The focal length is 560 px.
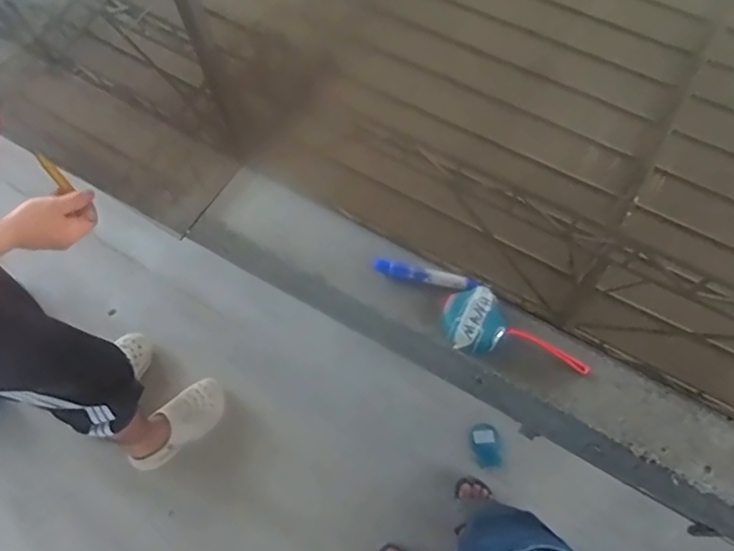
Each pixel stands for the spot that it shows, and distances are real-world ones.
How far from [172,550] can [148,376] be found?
43.3cm

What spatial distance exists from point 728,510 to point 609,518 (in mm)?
720

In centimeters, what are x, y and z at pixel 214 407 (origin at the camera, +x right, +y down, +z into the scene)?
(-38.6, 33.5, 140.9)

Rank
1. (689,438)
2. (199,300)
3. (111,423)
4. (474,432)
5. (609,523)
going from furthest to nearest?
(199,300), (474,432), (609,523), (111,423), (689,438)

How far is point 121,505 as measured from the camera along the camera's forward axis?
135.2cm

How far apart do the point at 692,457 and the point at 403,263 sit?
1.320ft

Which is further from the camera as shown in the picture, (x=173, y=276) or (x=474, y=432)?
(x=173, y=276)

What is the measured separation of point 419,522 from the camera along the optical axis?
134.5 cm

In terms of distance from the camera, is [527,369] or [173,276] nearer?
[527,369]

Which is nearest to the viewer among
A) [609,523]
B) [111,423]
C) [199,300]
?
[111,423]

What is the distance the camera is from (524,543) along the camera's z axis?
66.8 cm

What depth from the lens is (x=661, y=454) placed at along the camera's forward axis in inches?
25.31

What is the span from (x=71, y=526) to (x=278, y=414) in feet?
1.809

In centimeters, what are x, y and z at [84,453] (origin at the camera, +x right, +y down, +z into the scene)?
(-69.2, 43.6, 136.0)

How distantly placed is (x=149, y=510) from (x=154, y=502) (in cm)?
2.0

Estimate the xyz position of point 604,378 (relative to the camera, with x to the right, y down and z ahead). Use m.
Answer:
(0.285, 0.123, 0.675)

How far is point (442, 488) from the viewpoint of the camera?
54.51 inches

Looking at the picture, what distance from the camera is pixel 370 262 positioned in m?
0.746

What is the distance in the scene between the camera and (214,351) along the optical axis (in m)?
1.529

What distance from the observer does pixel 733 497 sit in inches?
24.26

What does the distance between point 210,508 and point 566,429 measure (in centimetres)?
97.4

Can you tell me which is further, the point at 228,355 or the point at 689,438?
the point at 228,355

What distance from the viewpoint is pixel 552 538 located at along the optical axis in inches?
28.98
